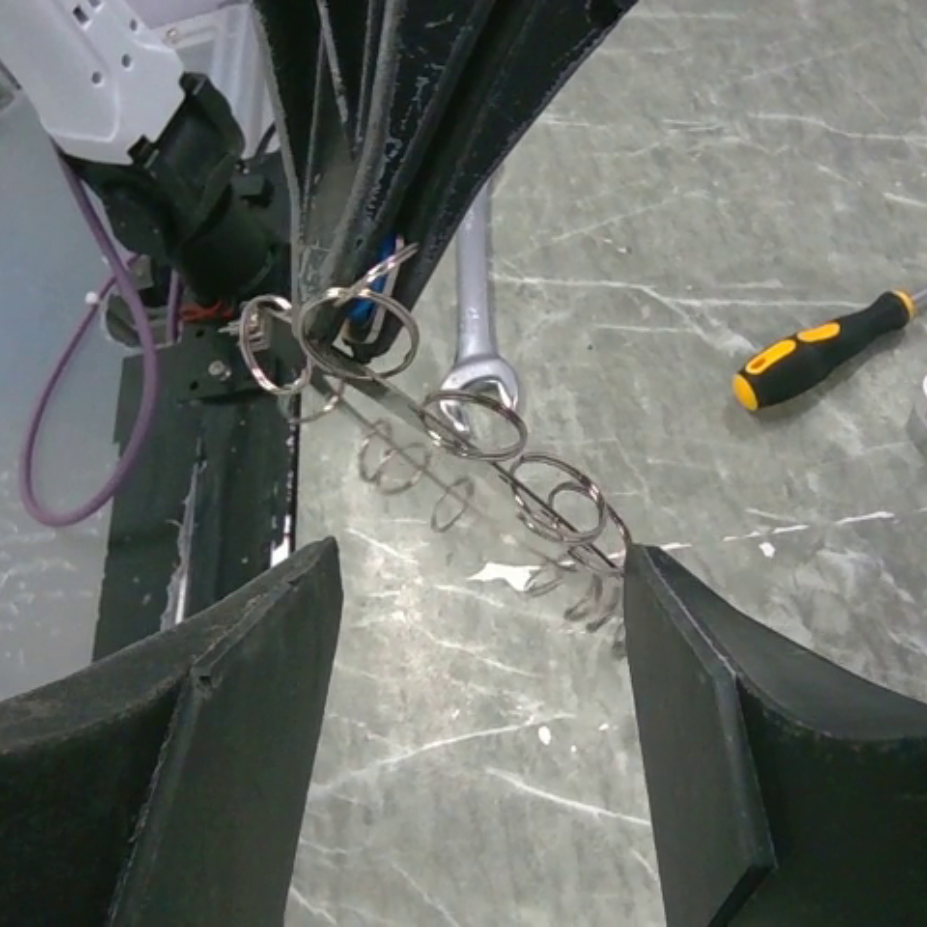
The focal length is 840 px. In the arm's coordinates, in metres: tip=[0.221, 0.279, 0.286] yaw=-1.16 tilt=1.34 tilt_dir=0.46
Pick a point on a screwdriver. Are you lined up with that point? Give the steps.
Screwdriver: at (792, 365)
Spot straight below the gripper: (632, 758)
Offset right in the picture ≈ 0.096 m
Offset up in the picture ≈ 0.183 m
Picture right, in the arm's axes = (cos(yaw), sin(yaw)) = (cos(-1.16), sin(-1.16)) = (0.399, -0.917)
Picture up, in the arm's axes = (-sin(yaw), cos(yaw)) = (0.917, 0.399)
Move = offset right × picture right + offset up × picture up = 0.096 × (0.399, -0.917) + 0.183 × (0.917, 0.399) = (0.206, -0.015) m
New position = tip + move = (0.221, 0.279) + (0.206, -0.015) = (0.427, 0.264) m
Length of the move = √(0.206² + (-0.015)²) = 0.207 m
Lined up (within 0.02 m)? 0.207 ≥ 0.02, so no
